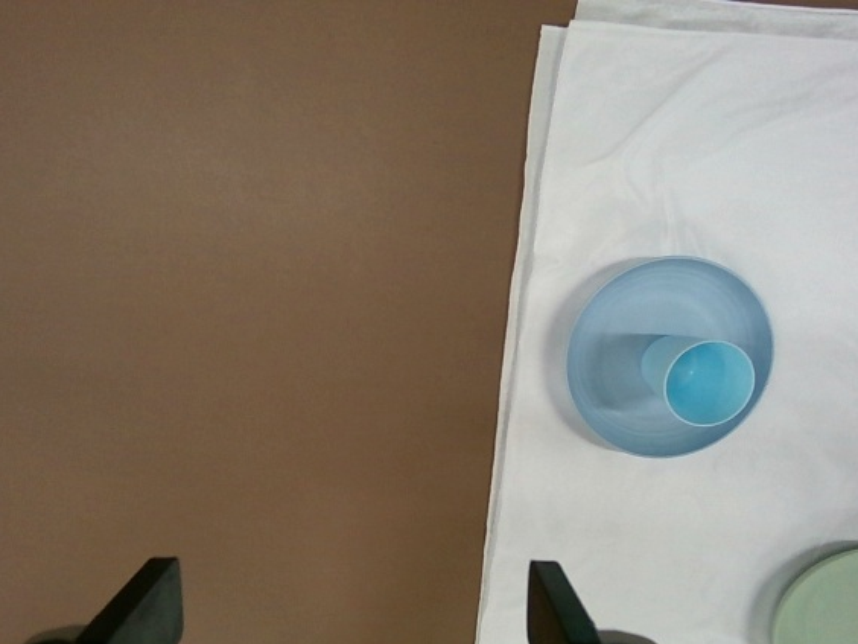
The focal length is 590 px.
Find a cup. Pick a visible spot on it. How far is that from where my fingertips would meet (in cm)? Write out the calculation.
Where the fingertips would meet: pixel (354, 595), depth ~ 16.4 cm
Cup: pixel (708, 382), depth ~ 55.5 cm
Forward = object depth - fingertip depth = 55.5 - 16.4 = 39.1 cm
Right of the fingertips ~ 31.0 cm
Down from the fingertips ~ -5.2 cm
Distance = sqrt(forward**2 + right**2 + down**2) = sqrt(39.1**2 + 31.0**2 + (-5.2)**2) = 50.2 cm
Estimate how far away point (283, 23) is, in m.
0.546
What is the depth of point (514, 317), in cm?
59.2
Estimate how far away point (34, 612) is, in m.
0.693
